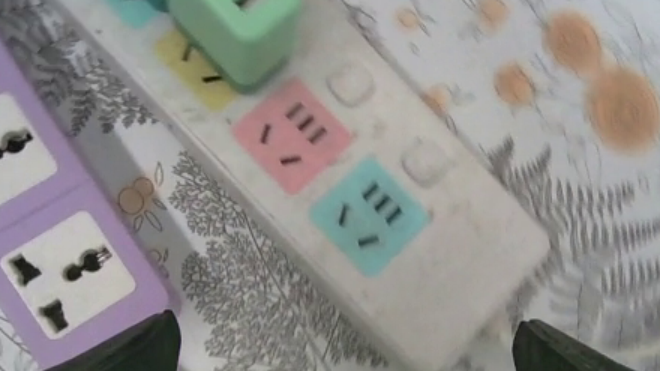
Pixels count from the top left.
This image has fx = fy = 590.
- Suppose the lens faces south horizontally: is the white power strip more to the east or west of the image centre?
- West.
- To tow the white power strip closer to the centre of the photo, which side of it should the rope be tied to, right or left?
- Left.
